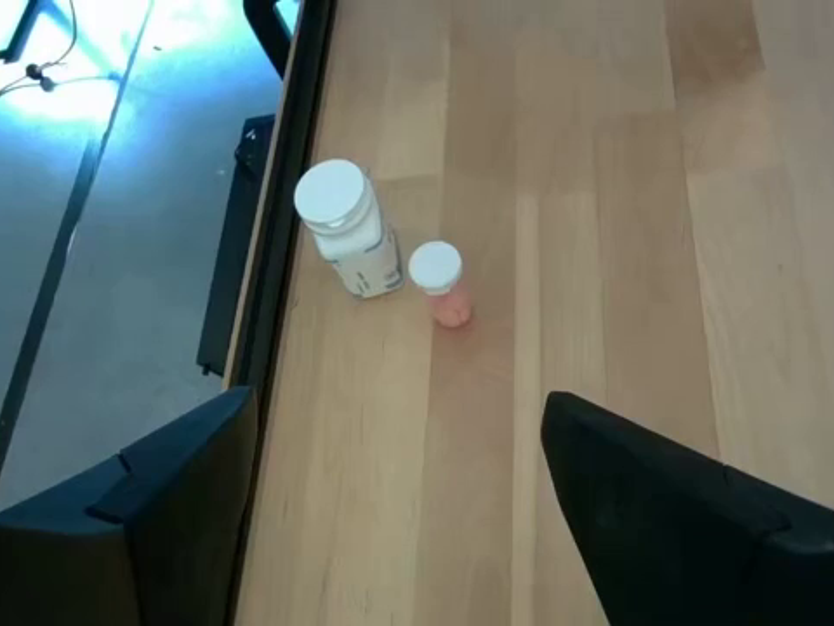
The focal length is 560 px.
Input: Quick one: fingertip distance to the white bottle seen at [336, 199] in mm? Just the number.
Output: 197
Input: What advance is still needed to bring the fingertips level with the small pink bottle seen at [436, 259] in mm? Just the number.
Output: 178
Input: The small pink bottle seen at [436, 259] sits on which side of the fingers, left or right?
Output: right
